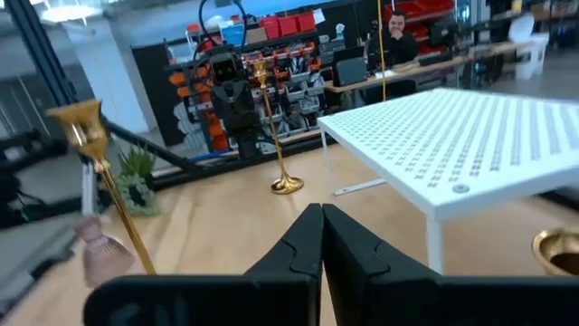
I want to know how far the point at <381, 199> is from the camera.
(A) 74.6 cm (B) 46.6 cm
B
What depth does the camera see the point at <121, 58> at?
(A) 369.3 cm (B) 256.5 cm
A
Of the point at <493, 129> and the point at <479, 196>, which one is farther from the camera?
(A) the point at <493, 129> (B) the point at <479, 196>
A
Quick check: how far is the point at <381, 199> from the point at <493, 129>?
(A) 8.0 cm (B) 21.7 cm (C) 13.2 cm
B
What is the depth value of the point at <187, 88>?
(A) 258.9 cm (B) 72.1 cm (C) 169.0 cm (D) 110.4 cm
A
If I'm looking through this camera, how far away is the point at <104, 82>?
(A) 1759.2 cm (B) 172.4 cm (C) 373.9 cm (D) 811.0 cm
C
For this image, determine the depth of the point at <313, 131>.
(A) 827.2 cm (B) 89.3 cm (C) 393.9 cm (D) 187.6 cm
B
